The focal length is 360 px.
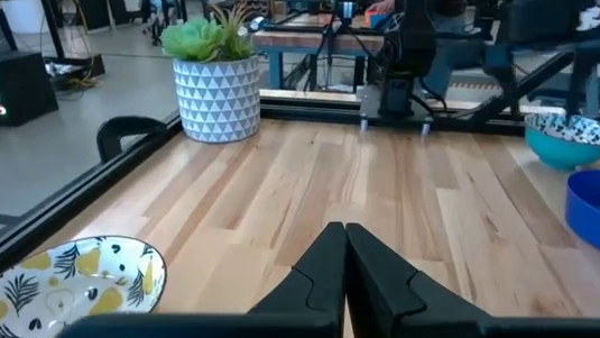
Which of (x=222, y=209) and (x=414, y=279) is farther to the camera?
(x=222, y=209)

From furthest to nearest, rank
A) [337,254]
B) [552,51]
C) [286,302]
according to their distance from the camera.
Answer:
[552,51] → [337,254] → [286,302]

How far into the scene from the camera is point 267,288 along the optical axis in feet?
1.052

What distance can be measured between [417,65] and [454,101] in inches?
5.72

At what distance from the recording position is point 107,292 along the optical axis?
11.57 inches

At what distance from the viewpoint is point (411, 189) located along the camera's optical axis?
46.6 centimetres

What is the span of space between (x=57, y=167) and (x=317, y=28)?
6.188 feet

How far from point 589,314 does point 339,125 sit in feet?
1.516

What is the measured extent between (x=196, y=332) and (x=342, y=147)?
55.5 centimetres

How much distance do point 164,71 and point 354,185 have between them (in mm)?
4553

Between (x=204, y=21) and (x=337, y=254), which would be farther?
(x=204, y=21)

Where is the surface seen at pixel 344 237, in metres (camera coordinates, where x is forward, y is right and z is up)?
(0.092, 0.012, -0.018)

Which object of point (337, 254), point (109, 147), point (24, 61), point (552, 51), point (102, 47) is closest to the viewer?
point (337, 254)

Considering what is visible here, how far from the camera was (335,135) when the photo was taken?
62.4 cm

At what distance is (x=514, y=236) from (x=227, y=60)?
0.463 meters

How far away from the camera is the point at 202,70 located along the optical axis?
0.543 metres

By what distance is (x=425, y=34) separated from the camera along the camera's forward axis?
56.8 cm

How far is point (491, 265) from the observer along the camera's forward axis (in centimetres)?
33.9

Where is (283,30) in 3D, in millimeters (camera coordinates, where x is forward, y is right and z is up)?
(1693, -75, 633)

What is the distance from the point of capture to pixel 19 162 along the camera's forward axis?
97.22 inches

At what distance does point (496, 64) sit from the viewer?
1.279 feet

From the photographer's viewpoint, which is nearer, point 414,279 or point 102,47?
point 414,279

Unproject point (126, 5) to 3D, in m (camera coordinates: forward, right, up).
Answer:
(5.102, -2.366, 2.230)
